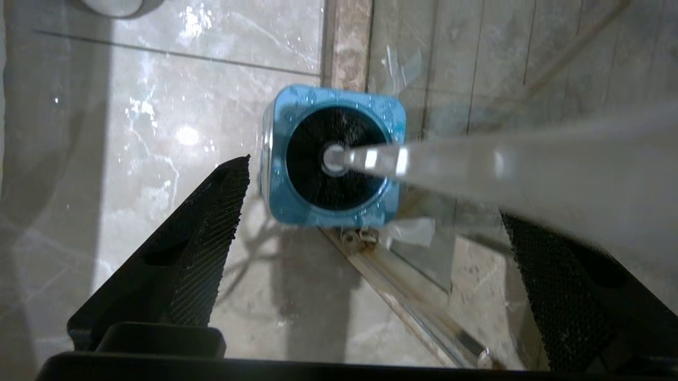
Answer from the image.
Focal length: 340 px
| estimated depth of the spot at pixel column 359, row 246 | 39.3 cm |
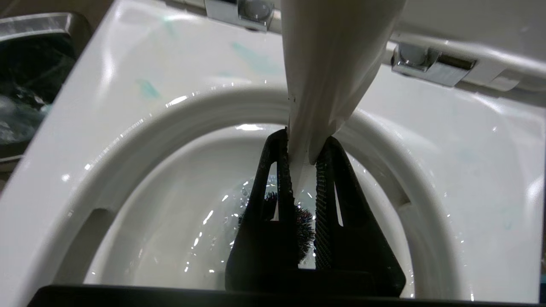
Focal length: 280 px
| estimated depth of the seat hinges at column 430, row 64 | 23.0 cm |
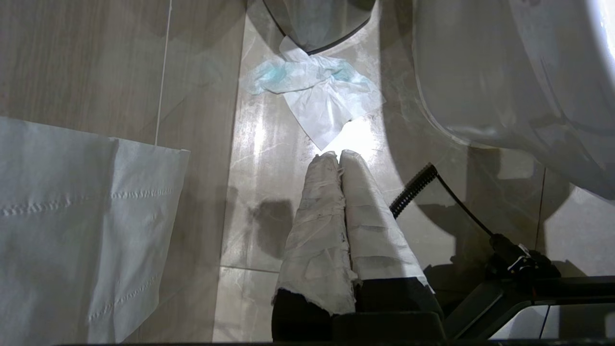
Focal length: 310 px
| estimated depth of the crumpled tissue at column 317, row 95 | 60.4 cm |
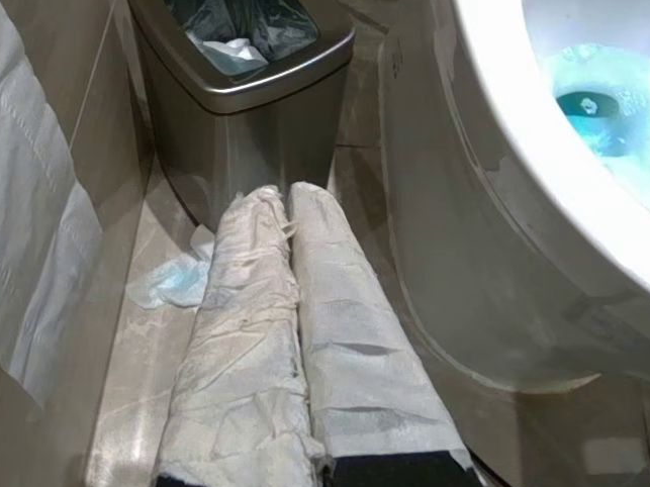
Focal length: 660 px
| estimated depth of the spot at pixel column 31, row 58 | 46.8 cm |
